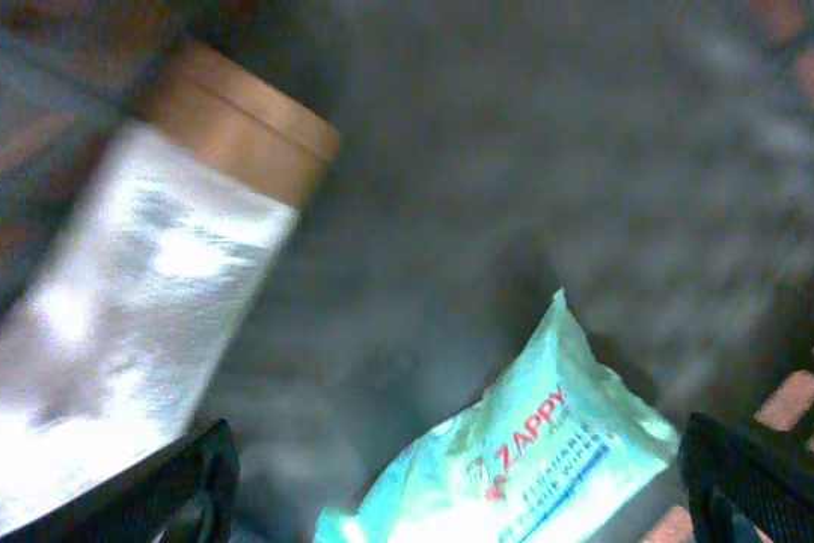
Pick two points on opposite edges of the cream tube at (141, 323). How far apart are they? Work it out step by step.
Physical span: about 5.4 cm
Edges: (47, 264), (214, 369)
Apparent span = sqrt((214 - 47)^2 + (369 - 264)^2) = 197 px
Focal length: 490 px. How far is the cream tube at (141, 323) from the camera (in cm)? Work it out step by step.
Distance from the camera = focal length * physical span / apparent span = 490 * 5.4 / 197 = 13.4 cm
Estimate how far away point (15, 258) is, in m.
0.14
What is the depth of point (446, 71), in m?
0.17
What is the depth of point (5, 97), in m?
0.10
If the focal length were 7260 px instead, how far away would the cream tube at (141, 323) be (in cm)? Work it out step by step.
Distance from the camera = focal length * physical span / apparent span = 7260 * 5.4 / 197 = 199.0 cm
